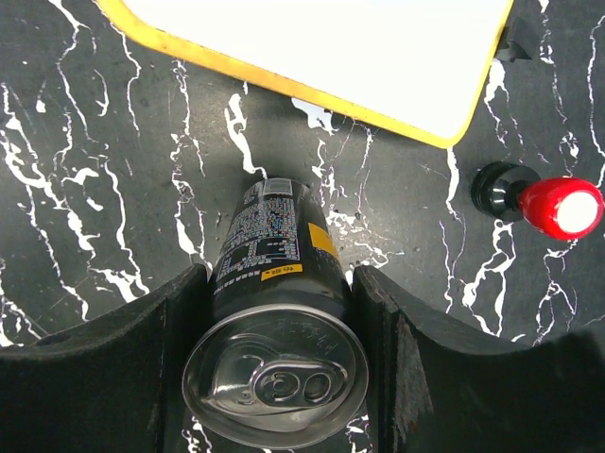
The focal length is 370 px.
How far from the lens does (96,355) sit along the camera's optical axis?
60mm

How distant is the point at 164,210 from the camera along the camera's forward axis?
258mm

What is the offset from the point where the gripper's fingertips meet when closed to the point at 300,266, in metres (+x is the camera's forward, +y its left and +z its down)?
(-0.029, -0.007, -0.005)

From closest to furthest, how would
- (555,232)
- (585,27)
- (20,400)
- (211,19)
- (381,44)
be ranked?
1. (20,400)
2. (211,19)
3. (381,44)
4. (555,232)
5. (585,27)

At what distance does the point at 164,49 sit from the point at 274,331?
0.302 feet

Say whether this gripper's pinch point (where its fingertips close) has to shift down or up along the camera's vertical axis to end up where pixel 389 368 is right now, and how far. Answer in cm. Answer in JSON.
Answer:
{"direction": "down", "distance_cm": 1.8}

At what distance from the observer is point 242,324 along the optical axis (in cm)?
10.1

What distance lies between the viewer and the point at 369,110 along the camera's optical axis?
0.573ft

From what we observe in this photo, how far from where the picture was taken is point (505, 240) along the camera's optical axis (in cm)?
28.7

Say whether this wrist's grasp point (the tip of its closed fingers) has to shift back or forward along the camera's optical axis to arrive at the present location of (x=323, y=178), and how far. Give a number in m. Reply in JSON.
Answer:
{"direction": "forward", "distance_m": 0.112}

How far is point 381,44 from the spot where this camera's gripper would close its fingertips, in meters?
0.108

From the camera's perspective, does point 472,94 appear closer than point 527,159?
Yes

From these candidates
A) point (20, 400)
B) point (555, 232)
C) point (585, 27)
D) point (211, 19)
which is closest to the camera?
point (20, 400)

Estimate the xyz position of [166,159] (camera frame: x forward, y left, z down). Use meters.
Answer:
(0.248, 0.091, -0.047)

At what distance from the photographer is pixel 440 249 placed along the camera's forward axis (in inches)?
11.20

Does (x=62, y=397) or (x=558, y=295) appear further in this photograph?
(x=558, y=295)

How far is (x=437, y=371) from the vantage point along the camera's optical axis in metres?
0.063

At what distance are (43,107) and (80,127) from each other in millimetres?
24

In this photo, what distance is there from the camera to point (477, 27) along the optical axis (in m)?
0.200

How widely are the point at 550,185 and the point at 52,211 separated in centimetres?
31.4

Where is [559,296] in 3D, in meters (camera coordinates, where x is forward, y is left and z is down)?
(0.306, -0.213, 0.056)

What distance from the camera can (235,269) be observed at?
124 millimetres

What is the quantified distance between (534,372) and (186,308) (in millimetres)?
90

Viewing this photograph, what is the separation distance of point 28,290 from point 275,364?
25.2 centimetres

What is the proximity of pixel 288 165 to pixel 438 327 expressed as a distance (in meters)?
0.190

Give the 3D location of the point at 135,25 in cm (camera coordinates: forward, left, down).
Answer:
(10.8, 4.9, -6.0)

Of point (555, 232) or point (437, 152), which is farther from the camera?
point (437, 152)
